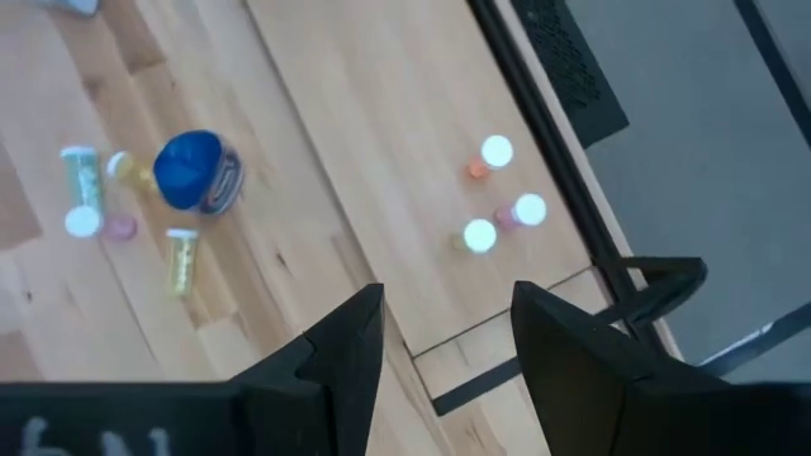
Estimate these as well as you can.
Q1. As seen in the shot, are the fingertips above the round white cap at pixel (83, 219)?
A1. no

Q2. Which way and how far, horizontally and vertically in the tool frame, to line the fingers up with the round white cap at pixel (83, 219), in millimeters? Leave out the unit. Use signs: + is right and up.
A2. [-282, -55]

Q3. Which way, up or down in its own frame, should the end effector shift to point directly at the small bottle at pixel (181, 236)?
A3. down

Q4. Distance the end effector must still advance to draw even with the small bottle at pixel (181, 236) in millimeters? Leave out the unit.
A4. 261

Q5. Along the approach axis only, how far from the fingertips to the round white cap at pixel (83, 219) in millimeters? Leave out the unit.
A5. 223

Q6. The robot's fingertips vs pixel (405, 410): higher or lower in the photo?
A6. higher

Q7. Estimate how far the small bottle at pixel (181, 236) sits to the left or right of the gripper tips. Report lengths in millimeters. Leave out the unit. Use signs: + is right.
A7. -224

